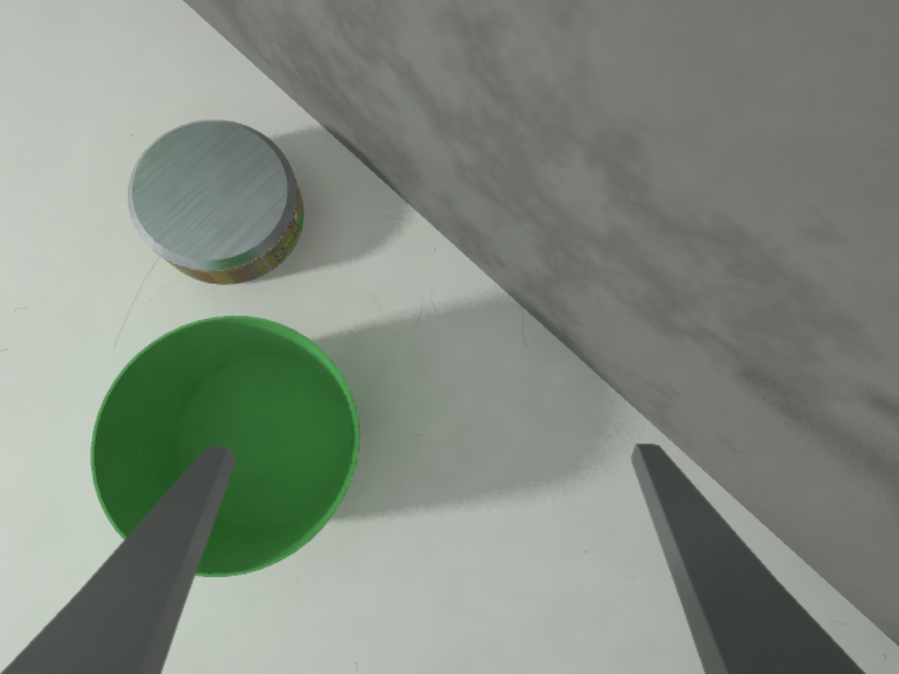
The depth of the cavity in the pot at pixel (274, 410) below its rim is 0.069 meters.
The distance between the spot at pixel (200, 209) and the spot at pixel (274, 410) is 0.112 meters.
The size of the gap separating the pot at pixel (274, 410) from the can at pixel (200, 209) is 0.037 meters.
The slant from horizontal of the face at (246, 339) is 84°.
